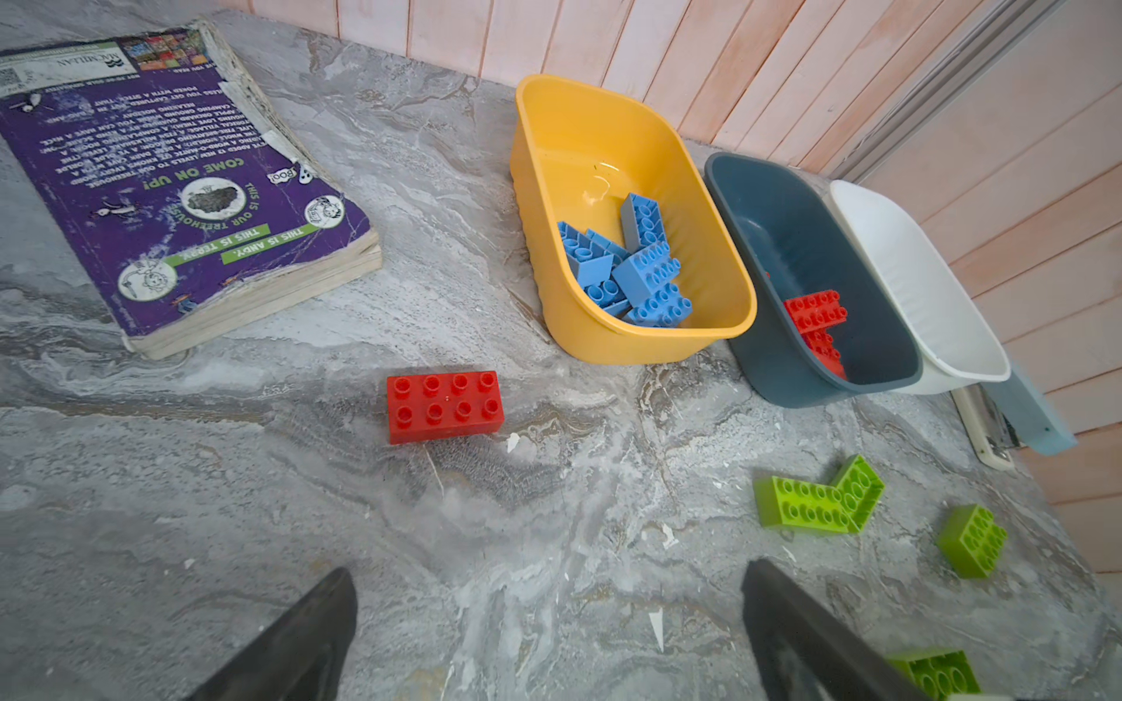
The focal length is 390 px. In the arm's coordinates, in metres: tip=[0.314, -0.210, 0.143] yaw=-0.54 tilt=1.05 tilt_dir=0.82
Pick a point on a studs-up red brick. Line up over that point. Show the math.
Studs-up red brick: pixel (446, 405)
Spot straight below the gripper: (458, 606)
Offset right in the picture: about -0.021 m
Offset up in the picture: about 0.093 m
Picture right, in the arm's axes = (cos(yaw), sin(yaw)) = (cos(-0.54), sin(-0.54)) = (0.858, -0.514)
Picture up, in the arm's axes = (-sin(yaw), cos(yaw)) = (0.514, 0.858)
Move = offset right * picture right + offset up * picture up = -0.021 * (0.858, -0.514) + 0.093 * (0.514, 0.858) = (0.030, 0.091) m
New position = tip + move = (0.314, -0.210) + (0.030, 0.091) = (0.344, -0.119) m
Length of the move = sqrt(0.030^2 + 0.091^2) = 0.096 m
Lined up before moving (within 0.02 m)? 0.096 >= 0.02, so no
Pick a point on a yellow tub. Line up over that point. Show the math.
Yellow tub: pixel (598, 149)
Spot straight below the gripper: (458, 606)
Offset right in the picture: about 0.094 m
Offset up in the picture: about 0.374 m
Picture right, in the arm's axes = (cos(yaw), sin(yaw)) = (cos(-0.54), sin(-0.54)) = (0.858, -0.514)
Picture up, in the arm's axes = (-sin(yaw), cos(yaw)) = (0.514, 0.858)
Move = offset right * picture right + offset up * picture up = 0.094 * (0.858, -0.514) + 0.374 * (0.514, 0.858) = (0.273, 0.273) m
New position = tip + move = (0.314, -0.210) + (0.273, 0.273) = (0.587, 0.063) m
Length of the move = sqrt(0.273^2 + 0.273^2) = 0.386 m
Lined up before moving (within 0.02 m)? 0.386 >= 0.02, so no
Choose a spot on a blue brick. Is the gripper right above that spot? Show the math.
Blue brick: pixel (640, 217)
Spot straight below the gripper: (458, 606)
Offset right in the picture: about 0.131 m
Offset up in the picture: about 0.292 m
Picture right, in the arm's axes = (cos(yaw), sin(yaw)) = (cos(-0.54), sin(-0.54)) = (0.858, -0.514)
Picture up, in the arm's axes = (-sin(yaw), cos(yaw)) = (0.514, 0.858)
Move = offset right * picture right + offset up * picture up = 0.131 * (0.858, -0.514) + 0.292 * (0.514, 0.858) = (0.262, 0.183) m
New position = tip + move = (0.314, -0.210) + (0.262, 0.183) = (0.576, -0.027) m
Length of the move = sqrt(0.262^2 + 0.183^2) = 0.320 m
Lined up (within 0.02 m)? 0.320 >= 0.02, so no
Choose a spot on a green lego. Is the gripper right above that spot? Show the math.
Green lego: pixel (972, 538)
Spot straight below the gripper: (458, 606)
Offset right in the picture: about 0.420 m
Offset up in the picture: about 0.044 m
Picture right, in the arm's axes = (cos(yaw), sin(yaw)) = (cos(-0.54), sin(-0.54)) = (0.858, -0.514)
Picture up, in the arm's axes = (-sin(yaw), cos(yaw)) = (0.514, 0.858)
Move = offset right * picture right + offset up * picture up = 0.420 * (0.858, -0.514) + 0.044 * (0.514, 0.858) = (0.383, -0.178) m
New position = tip + move = (0.314, -0.210) + (0.383, -0.178) = (0.697, -0.388) m
Length of the move = sqrt(0.383^2 + (-0.178)^2) = 0.422 m
Lined up (within 0.02 m)? 0.422 >= 0.02, so no
